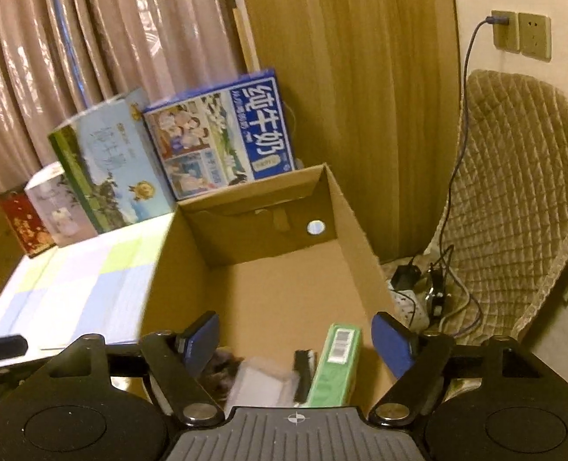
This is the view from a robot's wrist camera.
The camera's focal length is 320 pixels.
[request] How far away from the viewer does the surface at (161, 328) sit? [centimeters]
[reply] 30.0 centimeters.
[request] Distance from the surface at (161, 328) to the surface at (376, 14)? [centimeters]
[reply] 73.3 centimeters.
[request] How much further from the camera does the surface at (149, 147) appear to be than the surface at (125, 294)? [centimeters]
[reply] 11.2 centimeters.
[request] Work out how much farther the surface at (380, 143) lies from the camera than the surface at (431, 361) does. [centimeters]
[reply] 71.4 centimeters.
